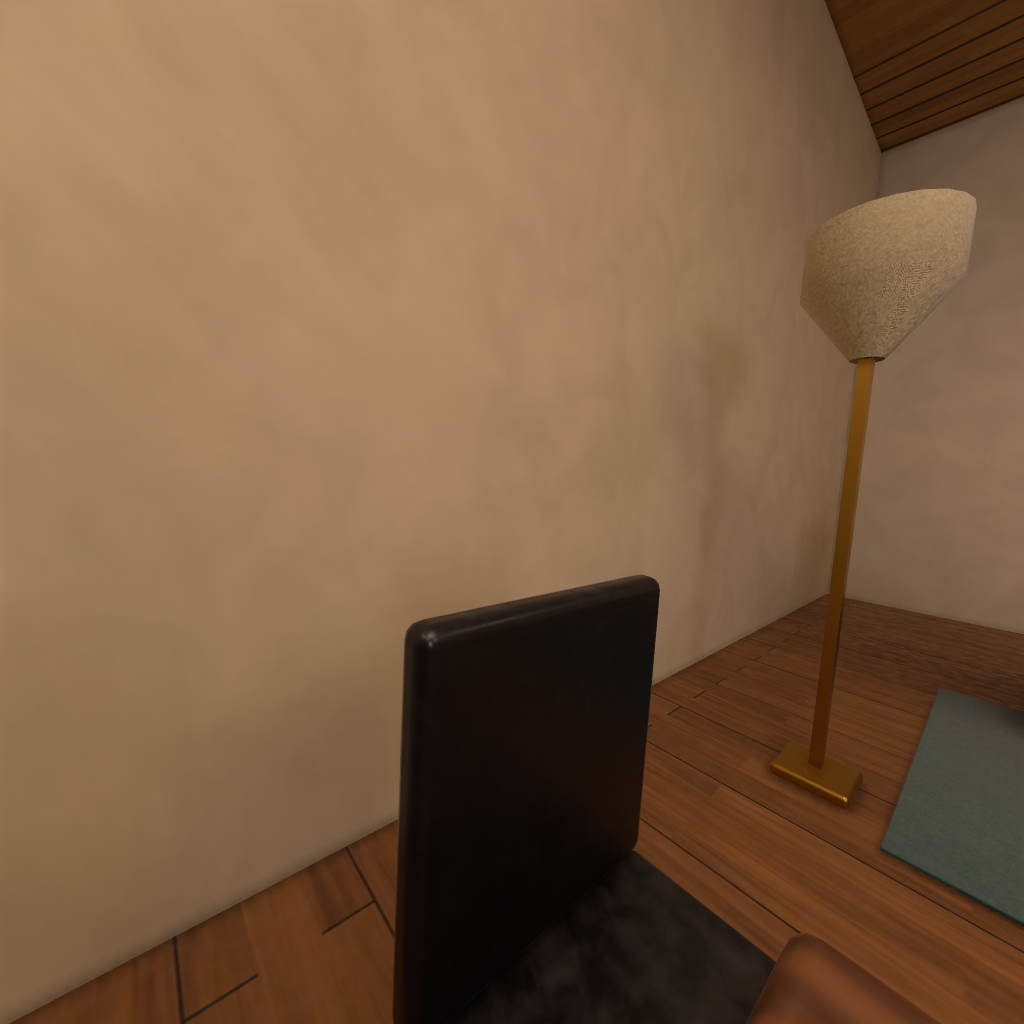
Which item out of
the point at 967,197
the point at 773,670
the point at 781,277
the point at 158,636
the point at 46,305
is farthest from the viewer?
the point at 781,277

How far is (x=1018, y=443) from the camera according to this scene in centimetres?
355.0

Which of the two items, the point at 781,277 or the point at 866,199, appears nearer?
the point at 781,277

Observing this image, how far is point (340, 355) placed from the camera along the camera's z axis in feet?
3.608

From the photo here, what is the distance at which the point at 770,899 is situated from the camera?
3.811 ft

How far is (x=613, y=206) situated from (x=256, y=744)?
215.1 cm

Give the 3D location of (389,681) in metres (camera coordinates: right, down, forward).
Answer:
(-0.362, 0.501, 1.289)

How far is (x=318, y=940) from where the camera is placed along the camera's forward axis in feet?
3.292

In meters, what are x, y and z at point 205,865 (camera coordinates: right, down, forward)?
(-0.719, 0.829, 1.021)

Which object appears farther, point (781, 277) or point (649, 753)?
point (781, 277)

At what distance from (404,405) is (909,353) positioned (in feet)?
16.433

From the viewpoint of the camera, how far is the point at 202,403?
925 millimetres

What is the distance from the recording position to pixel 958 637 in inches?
133.21

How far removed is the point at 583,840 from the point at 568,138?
199.1 centimetres

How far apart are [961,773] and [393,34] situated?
3.099 meters

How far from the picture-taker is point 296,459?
105.8 cm

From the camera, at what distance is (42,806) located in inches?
32.65

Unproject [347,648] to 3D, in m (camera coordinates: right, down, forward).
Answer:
(-0.451, 0.374, 1.193)

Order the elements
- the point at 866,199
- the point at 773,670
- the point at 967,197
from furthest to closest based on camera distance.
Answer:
the point at 866,199, the point at 773,670, the point at 967,197

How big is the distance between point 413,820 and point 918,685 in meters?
3.277

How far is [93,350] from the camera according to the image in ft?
2.656

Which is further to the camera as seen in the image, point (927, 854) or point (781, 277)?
point (781, 277)

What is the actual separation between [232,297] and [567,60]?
1444mm
